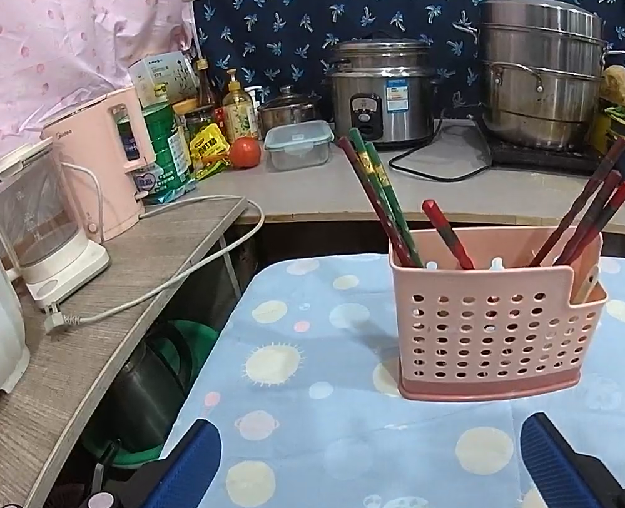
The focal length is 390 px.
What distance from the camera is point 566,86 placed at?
1.887 ft

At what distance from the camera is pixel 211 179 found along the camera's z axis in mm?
881

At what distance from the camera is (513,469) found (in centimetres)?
24.4

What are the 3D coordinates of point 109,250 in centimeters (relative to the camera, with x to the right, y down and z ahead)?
(-34.4, -1.6, 58.8)

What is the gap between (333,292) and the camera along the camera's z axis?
50.3 cm

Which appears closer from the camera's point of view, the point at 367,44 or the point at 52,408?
the point at 52,408

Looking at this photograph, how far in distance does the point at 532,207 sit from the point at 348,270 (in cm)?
32.5

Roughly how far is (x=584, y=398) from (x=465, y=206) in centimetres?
36.8

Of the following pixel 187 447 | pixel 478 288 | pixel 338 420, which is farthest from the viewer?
pixel 338 420

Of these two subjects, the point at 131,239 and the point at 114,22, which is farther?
the point at 114,22

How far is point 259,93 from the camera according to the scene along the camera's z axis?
1.132 meters

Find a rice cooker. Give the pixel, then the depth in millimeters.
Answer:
(383,92), 774 millimeters

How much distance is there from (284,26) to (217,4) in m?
0.243

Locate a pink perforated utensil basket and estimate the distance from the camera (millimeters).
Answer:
(492, 327), 275 millimeters

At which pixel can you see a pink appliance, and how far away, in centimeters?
(101,164), 58.5 centimeters

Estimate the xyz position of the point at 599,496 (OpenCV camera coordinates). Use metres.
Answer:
(0.060, 0.050, 0.052)

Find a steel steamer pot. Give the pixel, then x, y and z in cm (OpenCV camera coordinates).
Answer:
[545, 71], at (41.6, -36.6, 57.0)

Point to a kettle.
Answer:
(35, 227)

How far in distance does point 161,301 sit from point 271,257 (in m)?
0.378

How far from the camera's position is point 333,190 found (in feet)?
2.277

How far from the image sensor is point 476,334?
27.9cm

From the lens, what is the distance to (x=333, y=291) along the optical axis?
1.660 ft
